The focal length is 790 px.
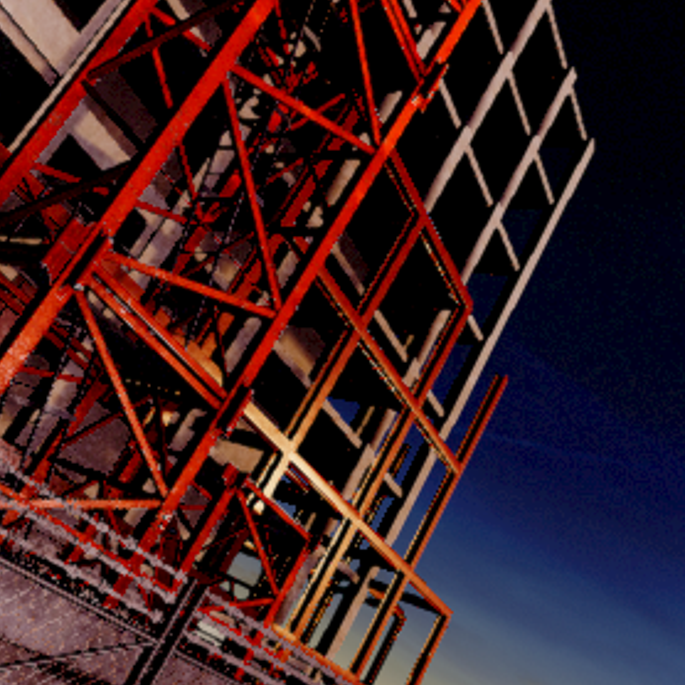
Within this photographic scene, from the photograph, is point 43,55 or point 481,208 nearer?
point 43,55

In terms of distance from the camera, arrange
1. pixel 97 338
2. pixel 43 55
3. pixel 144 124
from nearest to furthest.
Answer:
1. pixel 97 338
2. pixel 43 55
3. pixel 144 124

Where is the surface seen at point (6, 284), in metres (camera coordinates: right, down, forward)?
(-3.79, -0.58, 9.06)

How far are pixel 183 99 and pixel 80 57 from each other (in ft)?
41.6

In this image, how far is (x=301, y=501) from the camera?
79.3ft

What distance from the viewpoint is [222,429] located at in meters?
8.42

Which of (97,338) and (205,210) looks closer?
(97,338)

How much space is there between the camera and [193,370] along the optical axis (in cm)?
829

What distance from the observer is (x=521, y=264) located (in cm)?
3714

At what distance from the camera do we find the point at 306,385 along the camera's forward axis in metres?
26.7

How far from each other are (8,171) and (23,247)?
1644mm

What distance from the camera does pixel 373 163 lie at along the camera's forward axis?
1008cm

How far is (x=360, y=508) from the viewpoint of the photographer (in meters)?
22.8

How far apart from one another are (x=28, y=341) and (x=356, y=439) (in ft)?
75.3

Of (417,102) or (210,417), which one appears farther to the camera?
(417,102)

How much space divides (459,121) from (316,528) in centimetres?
1625

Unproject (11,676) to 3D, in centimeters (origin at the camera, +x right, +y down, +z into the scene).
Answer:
(-240, 242, 533)

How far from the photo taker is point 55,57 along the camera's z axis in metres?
18.7

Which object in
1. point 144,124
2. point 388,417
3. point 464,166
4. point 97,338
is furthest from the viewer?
point 464,166

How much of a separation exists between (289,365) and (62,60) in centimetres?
1094

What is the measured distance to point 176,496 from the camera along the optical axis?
818cm

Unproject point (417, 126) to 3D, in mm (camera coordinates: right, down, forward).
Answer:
(2884, -8056, 32648)

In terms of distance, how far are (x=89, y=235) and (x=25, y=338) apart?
1.08 metres
